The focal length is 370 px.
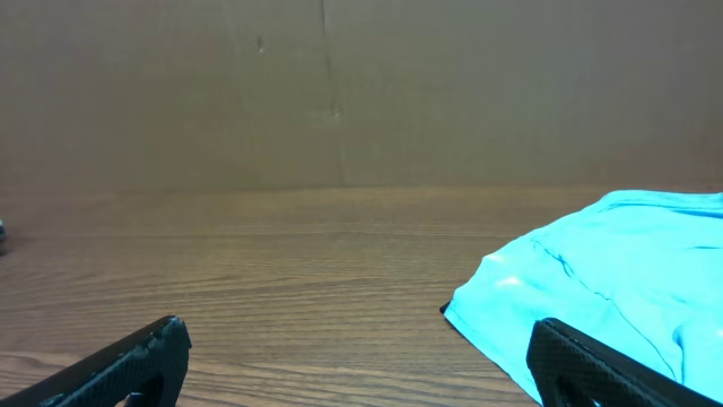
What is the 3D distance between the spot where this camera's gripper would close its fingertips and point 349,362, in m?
0.237

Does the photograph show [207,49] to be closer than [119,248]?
No

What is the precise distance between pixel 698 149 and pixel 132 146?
922 millimetres

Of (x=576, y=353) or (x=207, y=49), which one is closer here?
(x=576, y=353)

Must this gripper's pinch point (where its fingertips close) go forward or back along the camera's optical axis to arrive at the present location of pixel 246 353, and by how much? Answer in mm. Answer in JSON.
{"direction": "forward", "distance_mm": 231}

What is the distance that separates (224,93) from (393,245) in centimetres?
36.4

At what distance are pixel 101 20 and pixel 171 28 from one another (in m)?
0.109

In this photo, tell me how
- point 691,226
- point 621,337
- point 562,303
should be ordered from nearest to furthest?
point 621,337 < point 562,303 < point 691,226

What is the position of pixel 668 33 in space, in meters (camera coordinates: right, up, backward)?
(0.414, 0.225, -0.486)

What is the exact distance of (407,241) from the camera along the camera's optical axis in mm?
474

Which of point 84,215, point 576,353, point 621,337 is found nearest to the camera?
point 576,353

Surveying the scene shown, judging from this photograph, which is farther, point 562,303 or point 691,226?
point 691,226

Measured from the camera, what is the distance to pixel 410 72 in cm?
54.1

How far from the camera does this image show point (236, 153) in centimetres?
63.0

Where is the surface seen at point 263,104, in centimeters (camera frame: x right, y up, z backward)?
(-15.1, 15.5, -58.5)

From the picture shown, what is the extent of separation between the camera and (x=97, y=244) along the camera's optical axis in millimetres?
524

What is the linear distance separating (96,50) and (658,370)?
786 millimetres

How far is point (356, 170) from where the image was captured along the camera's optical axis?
623 mm

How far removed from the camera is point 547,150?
576 millimetres

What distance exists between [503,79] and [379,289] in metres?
0.362

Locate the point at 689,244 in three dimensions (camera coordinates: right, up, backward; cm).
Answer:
(36.3, -4.7, -39.7)

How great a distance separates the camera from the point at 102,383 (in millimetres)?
64

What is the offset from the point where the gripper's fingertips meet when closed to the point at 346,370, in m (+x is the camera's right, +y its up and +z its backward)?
(-0.010, -0.104, -0.207)

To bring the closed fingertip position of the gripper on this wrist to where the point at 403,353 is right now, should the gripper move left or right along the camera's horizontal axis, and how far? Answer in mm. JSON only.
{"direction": "right", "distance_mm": 39}

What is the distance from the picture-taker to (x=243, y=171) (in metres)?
0.646

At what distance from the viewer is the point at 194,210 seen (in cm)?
60.3

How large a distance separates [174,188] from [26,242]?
0.223m
